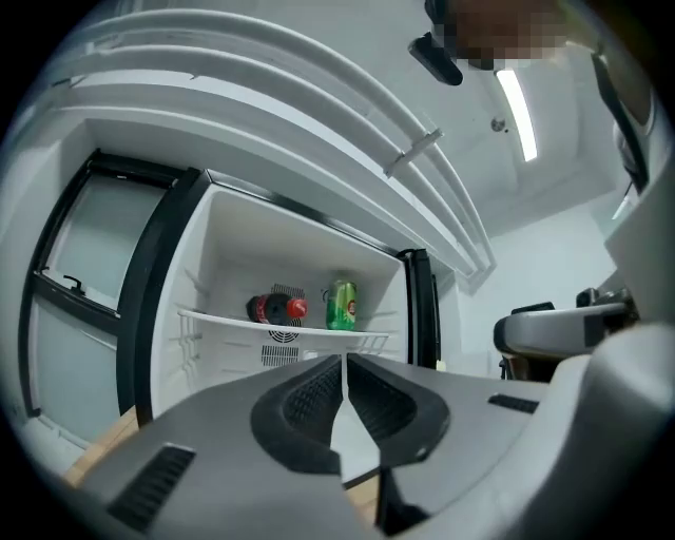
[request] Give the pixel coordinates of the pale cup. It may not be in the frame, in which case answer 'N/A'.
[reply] N/A
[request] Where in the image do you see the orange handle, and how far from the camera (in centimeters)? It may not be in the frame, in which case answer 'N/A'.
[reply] N/A
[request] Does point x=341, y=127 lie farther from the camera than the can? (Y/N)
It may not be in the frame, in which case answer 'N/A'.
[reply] Y.
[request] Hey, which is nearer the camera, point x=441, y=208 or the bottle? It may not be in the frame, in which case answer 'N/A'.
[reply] The bottle.
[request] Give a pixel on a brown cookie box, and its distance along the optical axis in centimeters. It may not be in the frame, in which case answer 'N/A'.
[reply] N/A
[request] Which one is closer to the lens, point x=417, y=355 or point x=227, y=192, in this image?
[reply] Point x=227, y=192.
